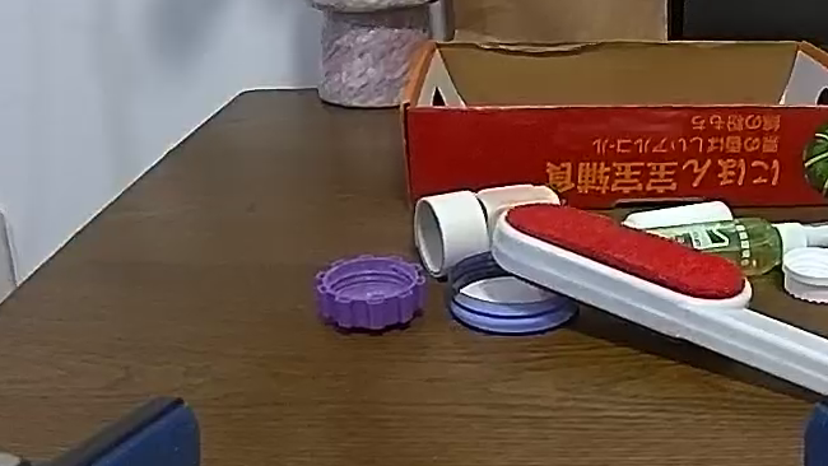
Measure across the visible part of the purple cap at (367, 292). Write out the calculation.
Physical span: about 5.4 cm
Opposite edges: (315, 292), (424, 292)
Span in pixels = 424 - 315 = 109 px
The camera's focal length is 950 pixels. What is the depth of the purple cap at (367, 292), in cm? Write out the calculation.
Depth = focal length * physical span / span in pixels = 950 * 5.4 / 109 = 47.1 cm
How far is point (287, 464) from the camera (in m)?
0.358
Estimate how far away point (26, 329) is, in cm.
46.0
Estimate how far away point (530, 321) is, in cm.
46.1
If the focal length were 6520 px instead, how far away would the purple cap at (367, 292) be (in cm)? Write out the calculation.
Depth = focal length * physical span / span in pixels = 6520 * 5.4 / 109 = 323.0 cm
